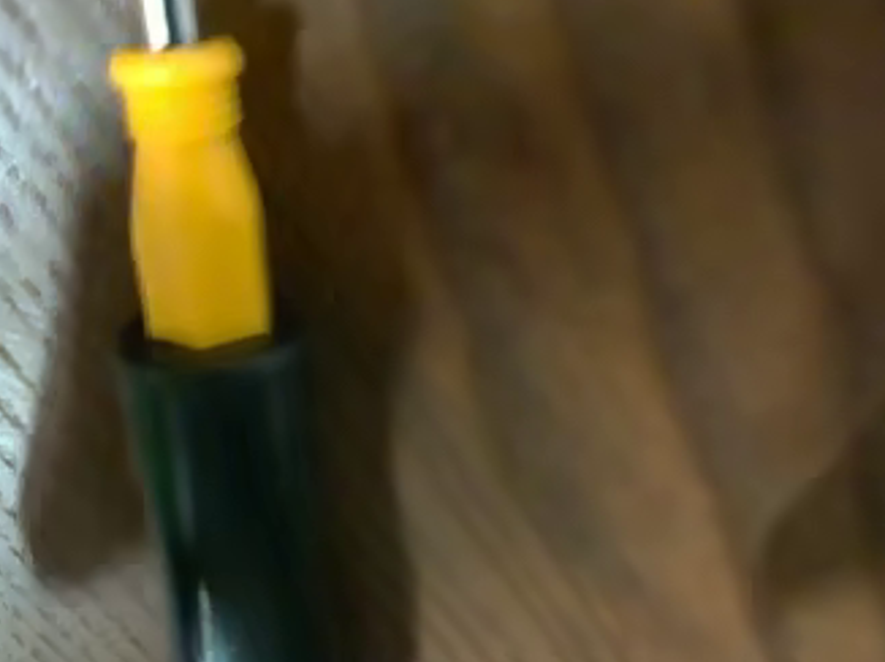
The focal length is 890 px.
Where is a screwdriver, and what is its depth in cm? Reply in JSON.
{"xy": [213, 351], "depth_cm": 7.6}
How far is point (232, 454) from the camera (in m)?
0.079
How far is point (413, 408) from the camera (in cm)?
9.5
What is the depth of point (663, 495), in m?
0.101
